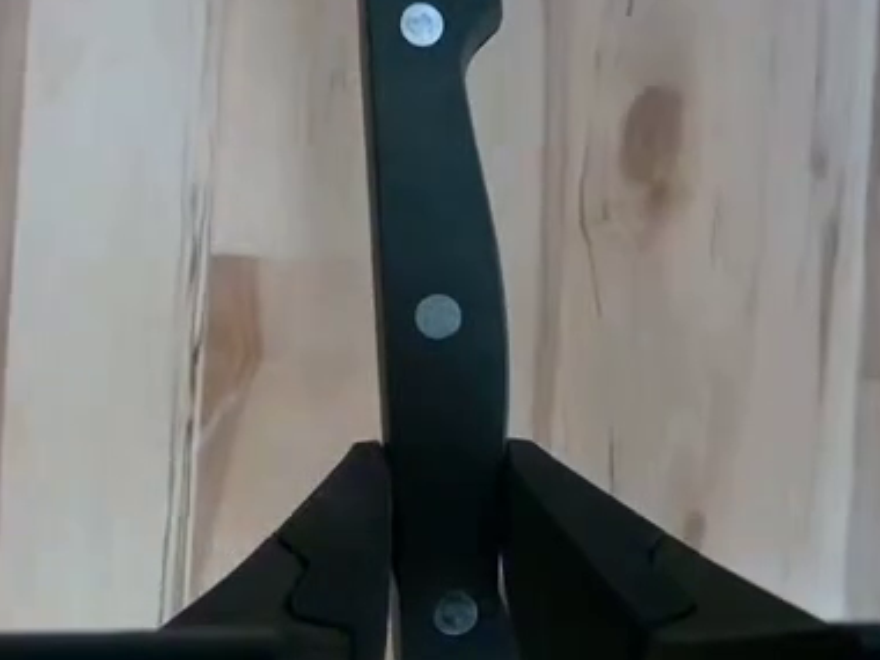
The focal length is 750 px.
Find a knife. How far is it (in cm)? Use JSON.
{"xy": [436, 272], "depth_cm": 9.8}
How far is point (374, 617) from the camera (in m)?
0.073
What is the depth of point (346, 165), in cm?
18.3
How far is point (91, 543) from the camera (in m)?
0.175
